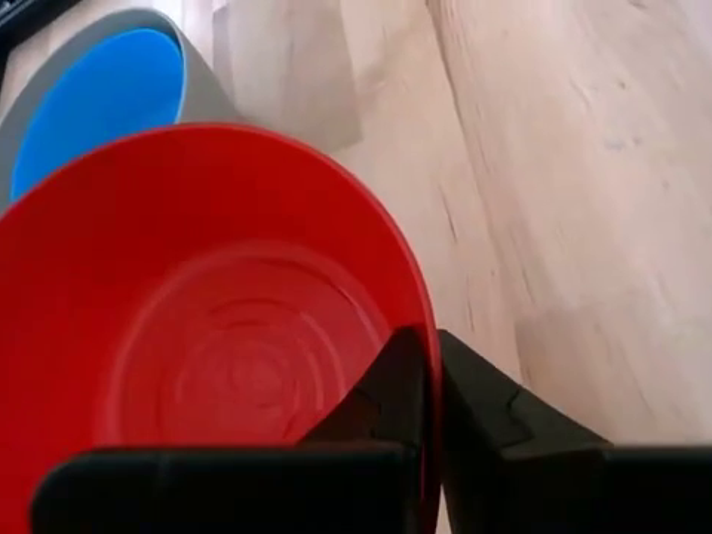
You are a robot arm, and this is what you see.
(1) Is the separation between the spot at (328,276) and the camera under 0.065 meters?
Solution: No.
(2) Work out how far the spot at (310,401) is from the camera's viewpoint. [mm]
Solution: Around 130 millimeters.
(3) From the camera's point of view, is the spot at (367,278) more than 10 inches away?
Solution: No.
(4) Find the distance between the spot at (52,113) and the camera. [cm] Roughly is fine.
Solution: The depth is 27 centimeters.
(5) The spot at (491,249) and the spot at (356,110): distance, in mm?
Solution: Around 106 millimeters, point to point.
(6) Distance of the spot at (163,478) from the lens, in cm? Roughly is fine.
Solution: The depth is 4 centimeters.
